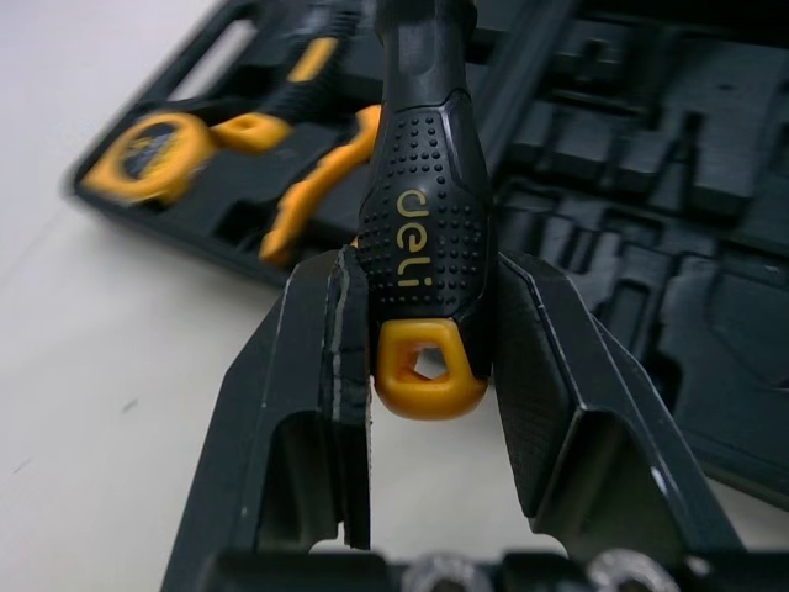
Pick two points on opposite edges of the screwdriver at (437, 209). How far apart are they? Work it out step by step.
True size ≈ 2.3 cm
Edges: (360, 209), (491, 209)
Size in the image = 491 - 360 = 131 px
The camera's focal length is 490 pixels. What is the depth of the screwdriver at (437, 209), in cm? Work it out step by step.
Depth = focal length · true size / size in the image = 490 · 2.3 / 131 = 8.6 cm
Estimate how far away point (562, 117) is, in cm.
19.8
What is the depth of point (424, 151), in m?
0.085
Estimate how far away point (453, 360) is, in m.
0.079
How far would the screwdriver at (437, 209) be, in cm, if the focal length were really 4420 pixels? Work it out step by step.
Depth = focal length · true size / size in the image = 4420 · 2.3 / 131 = 77.6 cm
